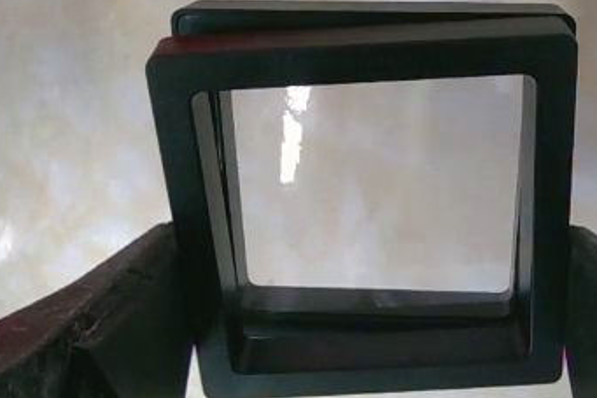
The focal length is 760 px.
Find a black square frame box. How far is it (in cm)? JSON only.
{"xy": [291, 341], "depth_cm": 14.6}
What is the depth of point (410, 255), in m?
0.23
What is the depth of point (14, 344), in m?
0.09
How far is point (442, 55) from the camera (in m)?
0.12
